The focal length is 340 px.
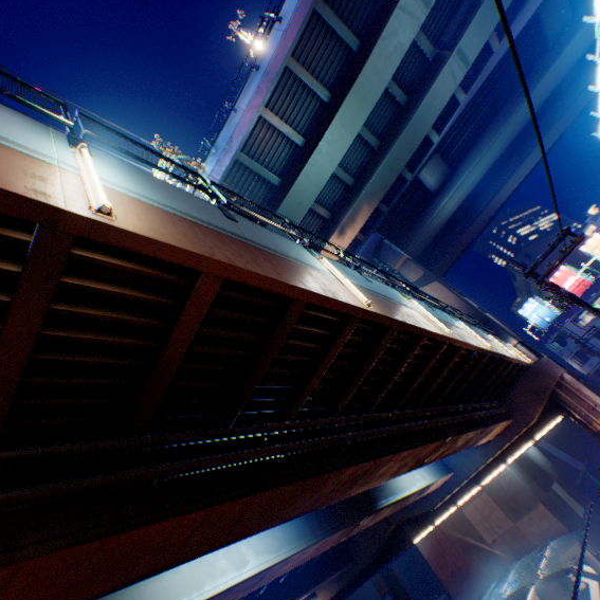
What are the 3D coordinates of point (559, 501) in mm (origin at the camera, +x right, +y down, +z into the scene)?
(23581, 18282, 29972)

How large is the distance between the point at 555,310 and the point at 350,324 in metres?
55.8

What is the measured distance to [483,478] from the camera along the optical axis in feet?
75.0

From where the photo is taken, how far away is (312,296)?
5.87m

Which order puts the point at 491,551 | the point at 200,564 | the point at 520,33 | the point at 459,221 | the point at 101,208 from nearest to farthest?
the point at 101,208 < the point at 200,564 < the point at 520,33 < the point at 491,551 < the point at 459,221

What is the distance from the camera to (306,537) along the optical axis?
482 inches

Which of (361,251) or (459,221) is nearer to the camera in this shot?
(361,251)

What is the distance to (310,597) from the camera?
1078 inches

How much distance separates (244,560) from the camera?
33.9ft

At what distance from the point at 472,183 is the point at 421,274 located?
11640 mm

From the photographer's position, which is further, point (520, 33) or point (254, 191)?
point (520, 33)

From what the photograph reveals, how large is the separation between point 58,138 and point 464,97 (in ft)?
95.1

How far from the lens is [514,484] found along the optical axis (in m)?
28.6

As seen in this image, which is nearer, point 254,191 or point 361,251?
point 254,191

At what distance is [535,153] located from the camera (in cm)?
3466

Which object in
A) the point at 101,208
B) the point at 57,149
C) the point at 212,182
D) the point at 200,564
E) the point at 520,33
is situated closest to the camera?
the point at 101,208

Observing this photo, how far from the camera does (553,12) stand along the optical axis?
86.8 feet

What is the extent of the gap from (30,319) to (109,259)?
990 millimetres

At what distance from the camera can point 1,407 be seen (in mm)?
3893

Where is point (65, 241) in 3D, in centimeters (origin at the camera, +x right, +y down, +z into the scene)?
(-231, -57, 337)

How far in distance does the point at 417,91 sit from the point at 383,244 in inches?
475

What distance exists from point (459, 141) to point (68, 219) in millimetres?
34076

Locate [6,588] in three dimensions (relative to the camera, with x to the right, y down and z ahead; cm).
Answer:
(-335, 331, 382)
